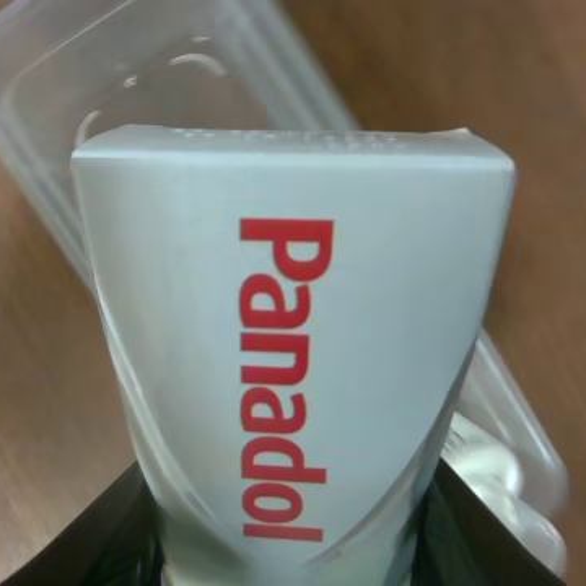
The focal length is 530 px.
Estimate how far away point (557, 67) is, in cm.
33.9
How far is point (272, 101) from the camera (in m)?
0.327
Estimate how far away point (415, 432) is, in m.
0.074
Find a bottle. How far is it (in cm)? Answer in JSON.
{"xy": [293, 246], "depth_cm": 6.5}
